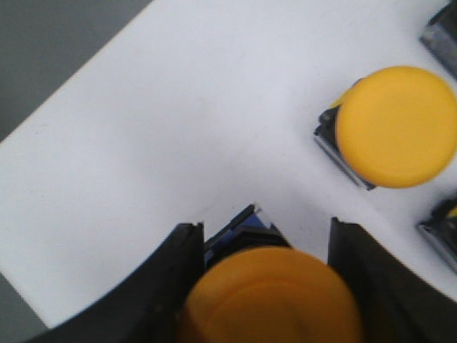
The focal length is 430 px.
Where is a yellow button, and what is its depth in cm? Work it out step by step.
Location: (399, 120)
Endpoints: (399, 67), (399, 187)
Size in the image = 187 - 67 = 120 px
Real size ≈ 3.6 cm
Depth = focal length · real size / size in the image = 430 · 3.6 / 120 = 12.9 cm
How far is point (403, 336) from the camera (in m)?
0.076
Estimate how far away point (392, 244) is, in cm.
20.5
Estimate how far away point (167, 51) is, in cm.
21.0
